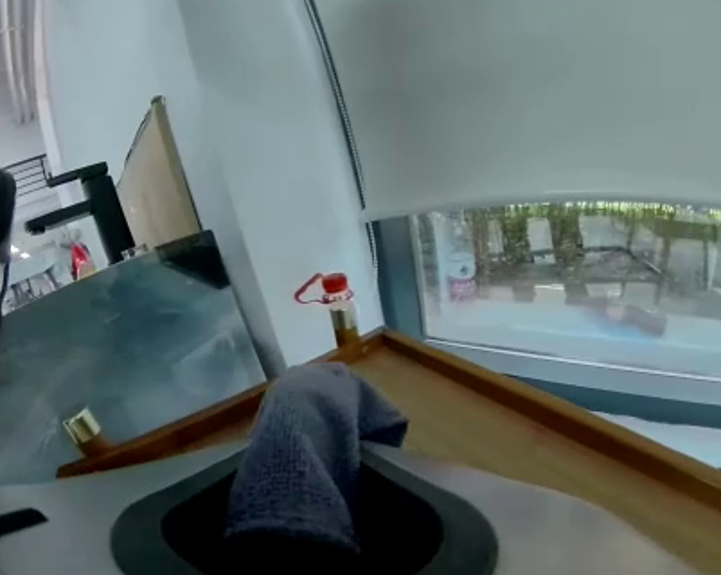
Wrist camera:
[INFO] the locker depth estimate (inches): No locker in view
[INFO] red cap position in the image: column 335, row 283
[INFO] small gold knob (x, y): column 80, row 428
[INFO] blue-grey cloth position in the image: column 299, row 464
